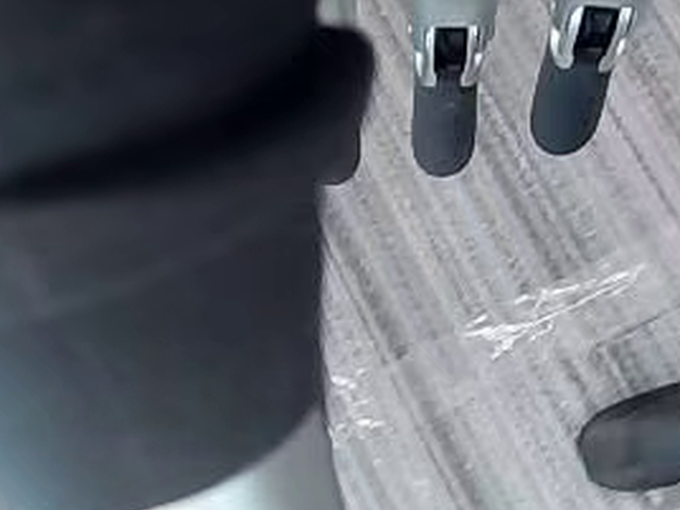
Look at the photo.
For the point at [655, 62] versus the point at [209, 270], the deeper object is the point at [655, 62].
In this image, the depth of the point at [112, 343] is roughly 1.9 inches.
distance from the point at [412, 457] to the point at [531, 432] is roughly 3.8 inches
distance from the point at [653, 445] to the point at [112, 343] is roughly 19.7 inches
